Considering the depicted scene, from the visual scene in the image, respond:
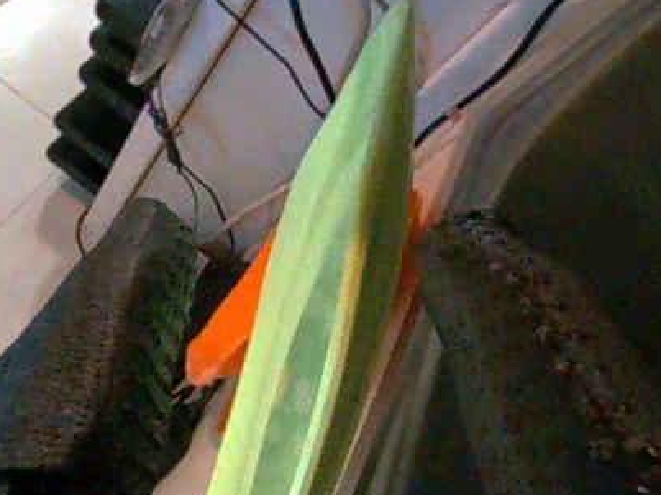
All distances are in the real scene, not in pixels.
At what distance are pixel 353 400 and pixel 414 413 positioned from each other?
0.700 ft

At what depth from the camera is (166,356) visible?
7.8 cm

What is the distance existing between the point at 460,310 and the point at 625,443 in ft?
0.08

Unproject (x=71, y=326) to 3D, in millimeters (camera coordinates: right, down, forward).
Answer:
(-28, 8, 68)

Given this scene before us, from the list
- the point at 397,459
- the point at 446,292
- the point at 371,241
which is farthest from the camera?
the point at 397,459

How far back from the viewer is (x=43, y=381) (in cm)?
6.3

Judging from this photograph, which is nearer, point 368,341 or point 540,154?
point 368,341

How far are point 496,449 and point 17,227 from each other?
3.210ft

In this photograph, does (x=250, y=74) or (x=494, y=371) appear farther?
(x=250, y=74)

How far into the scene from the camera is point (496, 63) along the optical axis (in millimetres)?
503

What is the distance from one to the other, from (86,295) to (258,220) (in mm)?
698

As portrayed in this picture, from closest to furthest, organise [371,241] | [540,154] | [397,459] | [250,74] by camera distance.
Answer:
[371,241], [397,459], [540,154], [250,74]

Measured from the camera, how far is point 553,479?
0.07 metres

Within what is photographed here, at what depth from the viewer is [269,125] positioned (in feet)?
2.14

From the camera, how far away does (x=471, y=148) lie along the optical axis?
472 millimetres

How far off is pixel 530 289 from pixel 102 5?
0.71 m

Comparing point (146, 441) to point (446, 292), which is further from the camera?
point (446, 292)

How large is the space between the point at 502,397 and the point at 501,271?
0.02 m

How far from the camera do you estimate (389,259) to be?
0.12 meters

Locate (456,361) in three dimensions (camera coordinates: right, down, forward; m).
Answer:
(0.015, 0.014, 0.084)

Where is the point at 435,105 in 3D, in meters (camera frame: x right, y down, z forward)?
(0.088, -0.120, 0.551)

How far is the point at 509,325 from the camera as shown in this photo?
0.08 meters

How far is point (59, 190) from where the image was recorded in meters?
0.98
